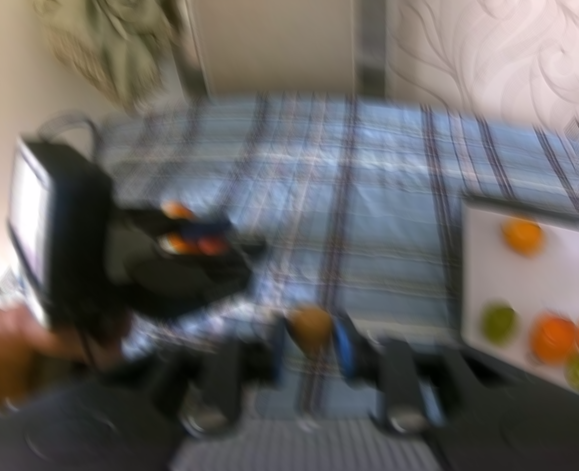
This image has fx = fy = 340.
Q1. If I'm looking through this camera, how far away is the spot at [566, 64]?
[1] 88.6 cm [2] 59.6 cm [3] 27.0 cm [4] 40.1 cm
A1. 4

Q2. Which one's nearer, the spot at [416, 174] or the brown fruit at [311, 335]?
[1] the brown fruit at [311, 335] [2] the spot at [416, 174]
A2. 1

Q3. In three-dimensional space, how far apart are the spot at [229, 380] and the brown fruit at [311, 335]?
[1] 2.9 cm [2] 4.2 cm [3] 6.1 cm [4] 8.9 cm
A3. 3

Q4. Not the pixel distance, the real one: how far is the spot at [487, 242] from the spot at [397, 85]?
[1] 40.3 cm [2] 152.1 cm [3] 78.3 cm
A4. 1

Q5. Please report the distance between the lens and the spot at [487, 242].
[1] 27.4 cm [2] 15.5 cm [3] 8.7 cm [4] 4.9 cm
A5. 1

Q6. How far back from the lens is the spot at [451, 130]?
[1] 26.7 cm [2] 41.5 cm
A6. 2

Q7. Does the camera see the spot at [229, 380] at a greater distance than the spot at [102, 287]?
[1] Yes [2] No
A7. 2

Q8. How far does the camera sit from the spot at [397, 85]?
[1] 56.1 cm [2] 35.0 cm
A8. 1

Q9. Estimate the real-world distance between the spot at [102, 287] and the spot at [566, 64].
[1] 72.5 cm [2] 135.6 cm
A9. 1

